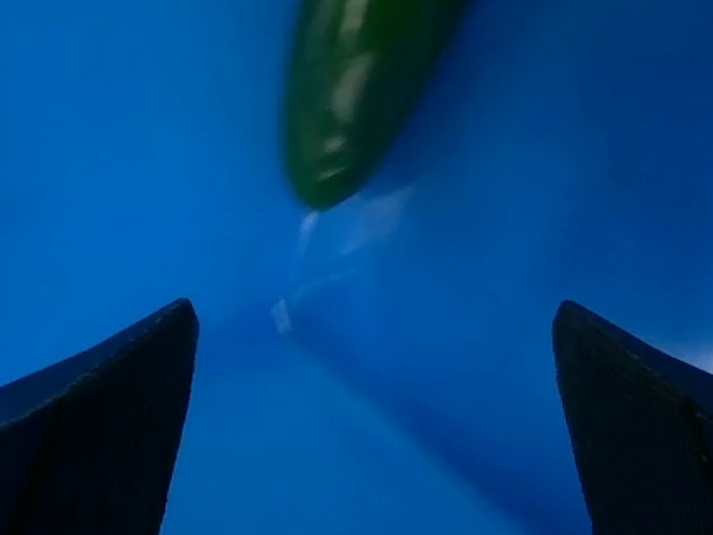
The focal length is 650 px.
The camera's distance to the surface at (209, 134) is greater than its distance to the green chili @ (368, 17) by 1.1 inches.
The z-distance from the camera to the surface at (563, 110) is 7.1 inches.
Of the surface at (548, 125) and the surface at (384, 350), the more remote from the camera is the surface at (384, 350).
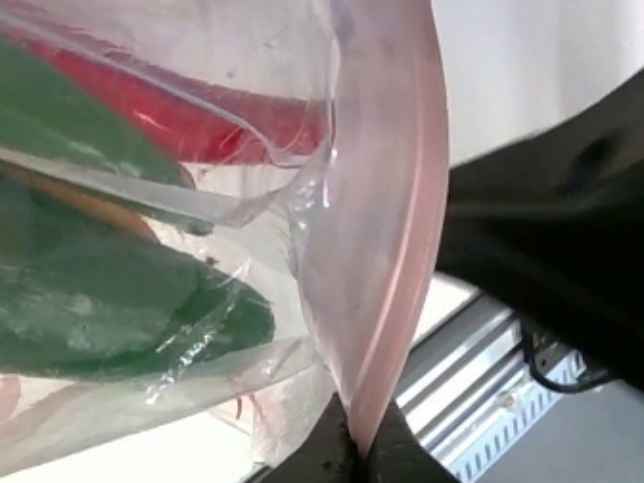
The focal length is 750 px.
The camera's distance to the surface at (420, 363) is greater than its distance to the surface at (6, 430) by 7.2 inches.
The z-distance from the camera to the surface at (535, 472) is 24.2 inches.
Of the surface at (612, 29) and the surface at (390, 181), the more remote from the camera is the surface at (612, 29).
